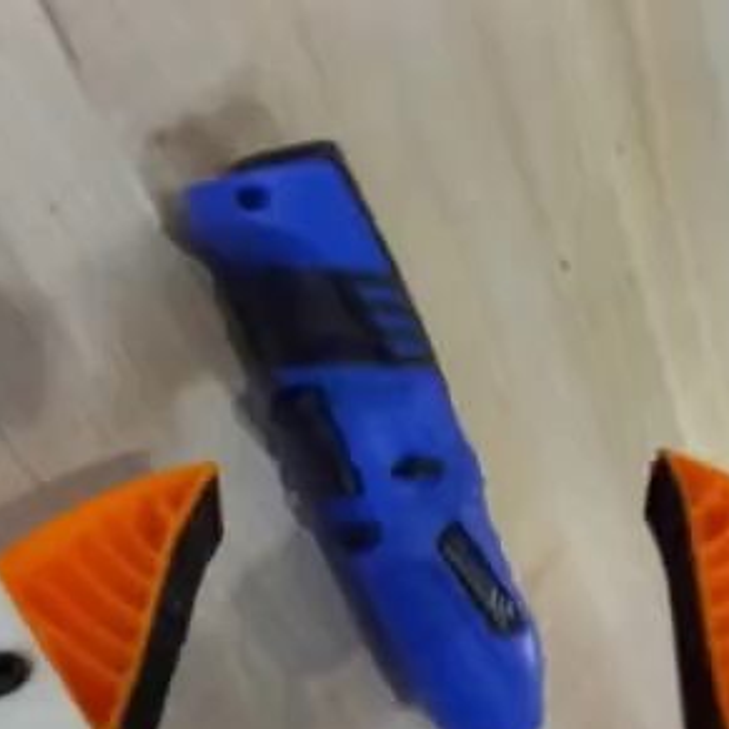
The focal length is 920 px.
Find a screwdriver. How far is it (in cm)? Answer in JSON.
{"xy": [369, 439], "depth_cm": 23.7}
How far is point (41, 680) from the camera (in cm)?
14.4
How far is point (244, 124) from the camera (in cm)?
24.0
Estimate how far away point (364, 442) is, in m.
0.24
